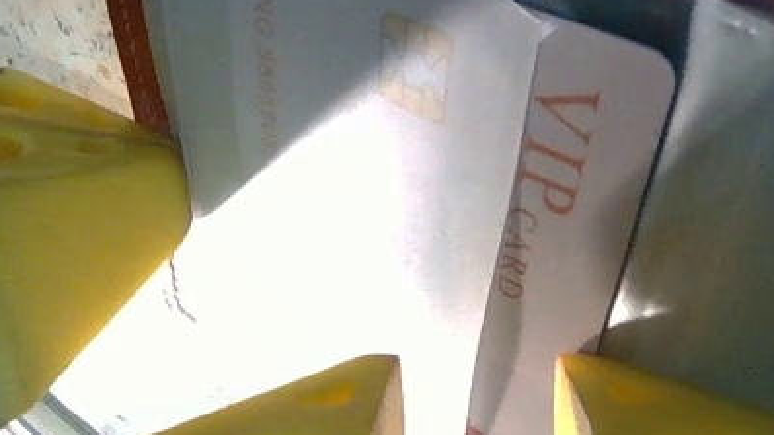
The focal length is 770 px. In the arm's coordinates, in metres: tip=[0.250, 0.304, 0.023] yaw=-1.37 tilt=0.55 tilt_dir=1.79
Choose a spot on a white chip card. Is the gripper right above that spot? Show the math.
White chip card: pixel (348, 141)
Going straight down, the gripper lands at: (505, 357)
Gap right in the image ≈ -0.022 m
Gap up in the image ≈ 0.026 m
Image right, in the arm's axes = (cos(yaw), sin(yaw)) = (cos(-1.37), sin(-1.37)) = (0.199, -0.980)
Image up, in the arm's axes = (-sin(yaw), cos(yaw)) = (0.980, 0.199)
Move = gap right · image right + gap up · image up = -0.022 · (0.199, -0.980) + 0.026 · (0.980, 0.199) = (0.021, 0.027) m
New position = tip + move = (0.250, 0.304) + (0.021, 0.027) = (0.271, 0.331) m
Distance to move = √(0.021² + 0.027²) = 0.034 m
Lined up (within 0.02 m)? 0.034 ≥ 0.02, so no
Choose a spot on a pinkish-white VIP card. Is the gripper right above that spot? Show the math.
Pinkish-white VIP card: pixel (591, 197)
Going straight down, the gripper lands at: (505, 357)
Gap right in the image ≈ 0.011 m
Gap up in the image ≈ 0.027 m
Image right, in the arm's axes = (cos(yaw), sin(yaw)) = (cos(-1.37), sin(-1.37)) = (0.199, -0.980)
Image up, in the arm's axes = (-sin(yaw), cos(yaw)) = (0.980, 0.199)
Move = gap right · image right + gap up · image up = 0.011 · (0.199, -0.980) + 0.027 · (0.980, 0.199) = (0.029, -0.005) m
New position = tip + move = (0.250, 0.304) + (0.029, -0.005) = (0.279, 0.299) m
Distance to move = √(0.029² + (-0.005)²) = 0.029 m
Lined up (within 0.02 m)? 0.029 ≥ 0.02, so no
